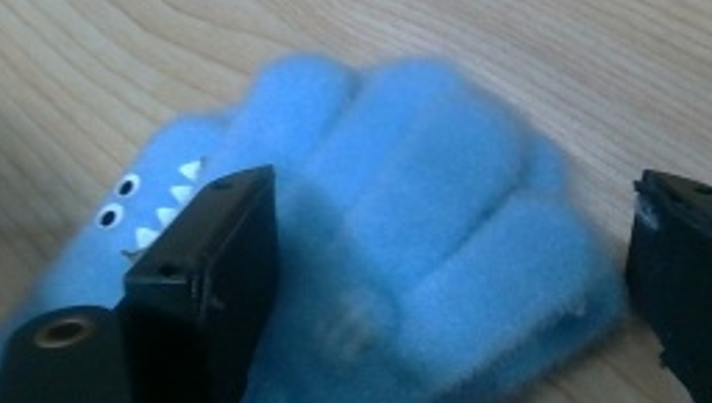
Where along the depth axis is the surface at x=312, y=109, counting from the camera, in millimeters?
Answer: Roughly 106 millimeters.
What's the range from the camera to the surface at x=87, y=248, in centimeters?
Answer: Roughly 9.7 centimeters.
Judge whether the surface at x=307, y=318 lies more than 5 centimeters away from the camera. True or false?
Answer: True.
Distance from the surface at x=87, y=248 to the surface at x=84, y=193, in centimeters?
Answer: Roughly 4.9 centimeters.
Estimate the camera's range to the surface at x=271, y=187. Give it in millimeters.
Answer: Roughly 91 millimeters.
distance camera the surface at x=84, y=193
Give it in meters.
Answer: Roughly 0.141 meters.
